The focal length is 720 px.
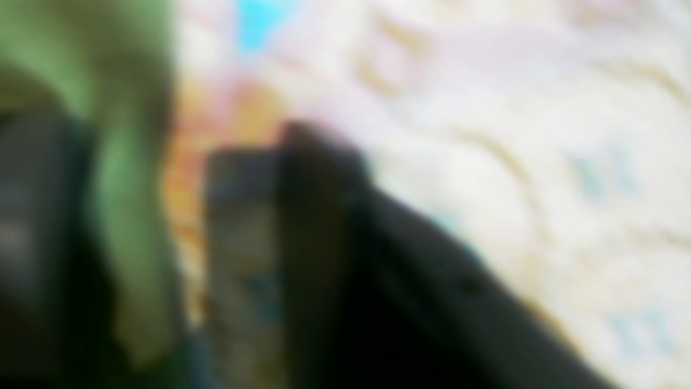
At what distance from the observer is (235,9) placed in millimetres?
113

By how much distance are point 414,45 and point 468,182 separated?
2.4cm

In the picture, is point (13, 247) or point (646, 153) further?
point (646, 153)

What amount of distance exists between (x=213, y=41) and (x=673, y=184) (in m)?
0.078

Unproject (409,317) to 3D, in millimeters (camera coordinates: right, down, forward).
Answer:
(6, 13, 81)

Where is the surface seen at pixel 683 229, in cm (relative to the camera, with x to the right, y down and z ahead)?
(5.3, 0.6, 13.5)

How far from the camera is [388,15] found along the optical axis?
0.389 feet

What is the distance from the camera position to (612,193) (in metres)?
0.131

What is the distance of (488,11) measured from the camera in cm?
12.2

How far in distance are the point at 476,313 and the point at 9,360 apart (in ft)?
0.183

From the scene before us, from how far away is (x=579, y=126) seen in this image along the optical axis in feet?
0.421

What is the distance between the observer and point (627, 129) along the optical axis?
130mm

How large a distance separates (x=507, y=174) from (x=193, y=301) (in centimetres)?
5.5

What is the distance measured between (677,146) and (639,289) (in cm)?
2.4

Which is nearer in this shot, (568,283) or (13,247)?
(13,247)

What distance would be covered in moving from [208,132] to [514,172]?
0.050 m

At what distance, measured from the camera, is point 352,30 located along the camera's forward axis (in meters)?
0.118

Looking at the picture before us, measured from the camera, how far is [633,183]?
5.19 inches

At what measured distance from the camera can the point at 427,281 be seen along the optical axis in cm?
8.2

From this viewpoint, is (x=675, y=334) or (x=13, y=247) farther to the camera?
(x=675, y=334)

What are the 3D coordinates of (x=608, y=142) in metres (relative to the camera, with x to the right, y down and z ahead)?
(0.040, -0.008, 0.130)
